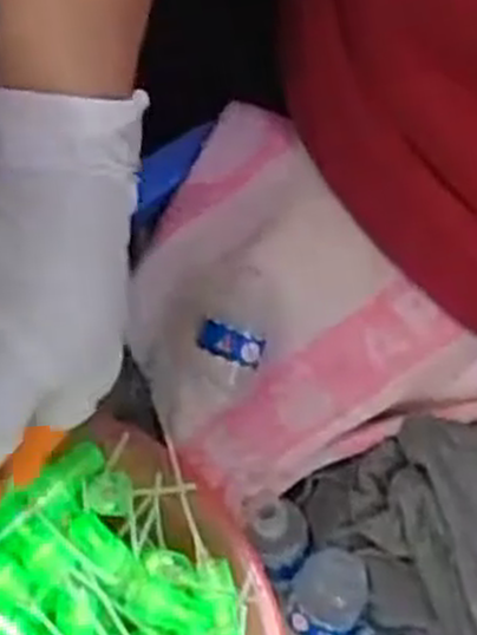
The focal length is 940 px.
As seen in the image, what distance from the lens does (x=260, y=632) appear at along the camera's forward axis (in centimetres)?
43.3

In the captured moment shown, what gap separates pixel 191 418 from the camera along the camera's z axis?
0.438 m

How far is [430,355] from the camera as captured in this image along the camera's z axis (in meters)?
0.422

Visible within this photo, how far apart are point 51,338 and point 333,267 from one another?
0.158 meters

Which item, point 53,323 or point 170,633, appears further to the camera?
point 170,633

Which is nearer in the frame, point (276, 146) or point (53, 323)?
point (53, 323)

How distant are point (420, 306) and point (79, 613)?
196 millimetres

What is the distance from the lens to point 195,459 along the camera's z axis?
45.4 cm

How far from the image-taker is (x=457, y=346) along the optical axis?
1.389ft

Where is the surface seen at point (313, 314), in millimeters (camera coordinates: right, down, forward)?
(32, -2, 423)

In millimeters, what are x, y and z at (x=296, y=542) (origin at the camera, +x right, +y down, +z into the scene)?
(25, 101, 452)

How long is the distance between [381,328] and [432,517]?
79 mm

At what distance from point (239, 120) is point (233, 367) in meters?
0.120

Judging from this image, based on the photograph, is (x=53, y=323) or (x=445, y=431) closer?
(x=53, y=323)

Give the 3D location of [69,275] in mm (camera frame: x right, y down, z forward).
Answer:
(-55, -14, 306)

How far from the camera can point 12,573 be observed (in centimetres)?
41.3

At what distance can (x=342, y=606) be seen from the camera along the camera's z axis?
0.435m

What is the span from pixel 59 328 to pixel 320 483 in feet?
0.607

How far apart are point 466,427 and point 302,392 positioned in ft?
0.225

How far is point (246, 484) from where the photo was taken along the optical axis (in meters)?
0.452

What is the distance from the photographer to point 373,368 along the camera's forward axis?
42.2cm
